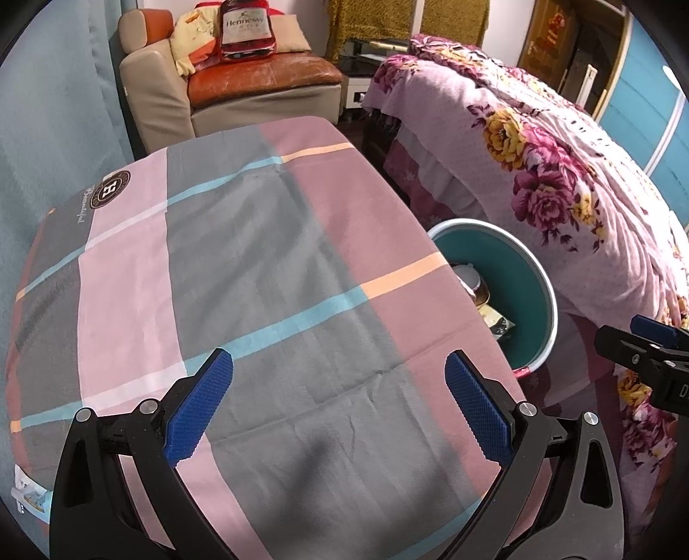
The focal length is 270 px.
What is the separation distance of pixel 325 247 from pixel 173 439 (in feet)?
0.658

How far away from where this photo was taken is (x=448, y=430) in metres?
0.162

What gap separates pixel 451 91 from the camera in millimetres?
427

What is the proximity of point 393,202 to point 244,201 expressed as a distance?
6.37 inches

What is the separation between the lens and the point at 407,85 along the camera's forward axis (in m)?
0.508

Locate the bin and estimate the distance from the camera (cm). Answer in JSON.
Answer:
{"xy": [541, 276], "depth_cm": 31.2}

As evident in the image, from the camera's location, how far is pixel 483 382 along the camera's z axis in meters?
0.081

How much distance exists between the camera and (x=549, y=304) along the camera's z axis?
0.949 ft

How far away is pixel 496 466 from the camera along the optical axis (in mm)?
144

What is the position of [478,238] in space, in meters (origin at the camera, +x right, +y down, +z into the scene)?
(0.218, -0.065, 0.365)

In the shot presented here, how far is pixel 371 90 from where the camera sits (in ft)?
2.092

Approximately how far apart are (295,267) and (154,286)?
0.137m

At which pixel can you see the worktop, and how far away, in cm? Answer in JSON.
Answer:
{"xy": [241, 267], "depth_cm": 22.1}

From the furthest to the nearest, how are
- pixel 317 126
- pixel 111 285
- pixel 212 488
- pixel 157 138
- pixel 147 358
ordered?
pixel 157 138, pixel 317 126, pixel 111 285, pixel 147 358, pixel 212 488

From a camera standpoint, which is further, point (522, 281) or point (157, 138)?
point (157, 138)

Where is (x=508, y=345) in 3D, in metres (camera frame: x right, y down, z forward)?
(0.282, 0.106, 0.360)

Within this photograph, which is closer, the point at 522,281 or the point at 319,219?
the point at 319,219

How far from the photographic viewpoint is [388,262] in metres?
0.234

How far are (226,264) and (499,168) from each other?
1.565ft
